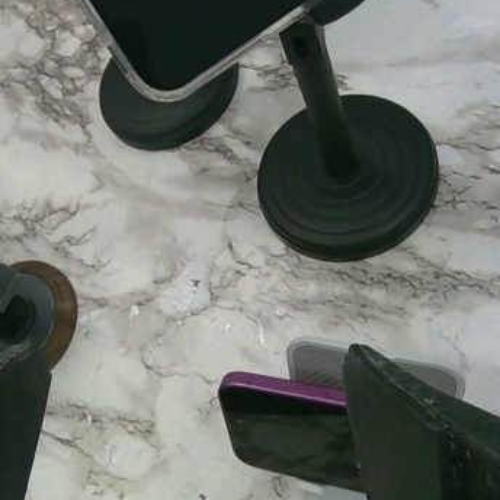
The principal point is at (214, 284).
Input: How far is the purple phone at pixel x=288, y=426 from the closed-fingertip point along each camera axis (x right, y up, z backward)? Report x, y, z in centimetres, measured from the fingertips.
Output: (3.7, -4.0, -8.8)
